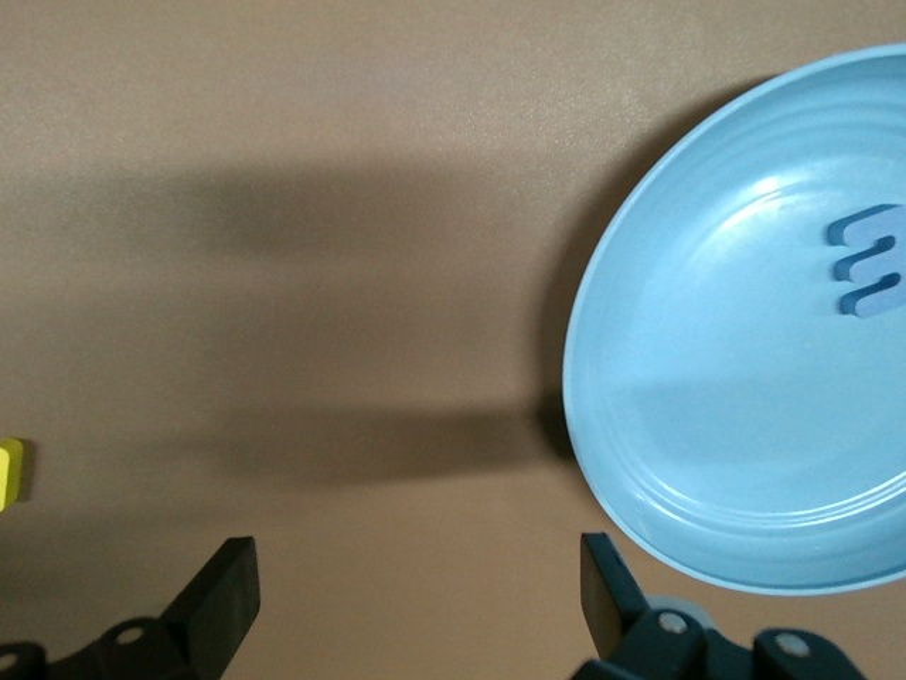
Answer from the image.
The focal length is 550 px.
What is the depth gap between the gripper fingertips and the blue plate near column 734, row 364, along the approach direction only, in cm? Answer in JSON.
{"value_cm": 5.1}
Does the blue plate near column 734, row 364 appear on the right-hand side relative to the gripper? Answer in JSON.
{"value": true}
